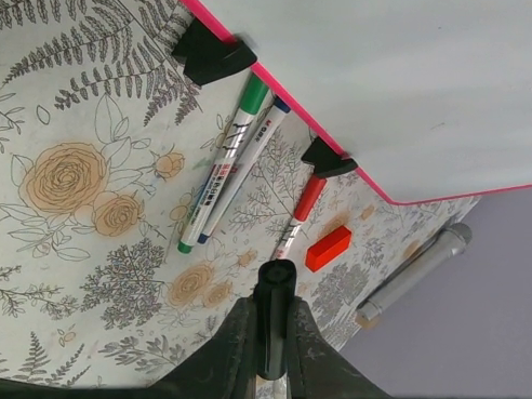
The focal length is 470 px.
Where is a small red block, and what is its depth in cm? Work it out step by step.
Position in the image: (332, 244)
Opposite edges: (306, 265), (350, 232)
Size in pixels = sqrt((350 - 306)**2 + (265 - 232)**2) = 55 px
Real size ~ 5.6 cm
Distance = focal length * real size / size in pixels = 470 * 5.6 / 55 = 47.9 cm
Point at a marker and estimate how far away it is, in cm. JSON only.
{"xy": [204, 201], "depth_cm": 28.4}
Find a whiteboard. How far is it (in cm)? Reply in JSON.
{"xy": [491, 78], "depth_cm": 23.8}
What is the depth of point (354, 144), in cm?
31.8
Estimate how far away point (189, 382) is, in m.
0.070
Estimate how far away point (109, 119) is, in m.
0.213
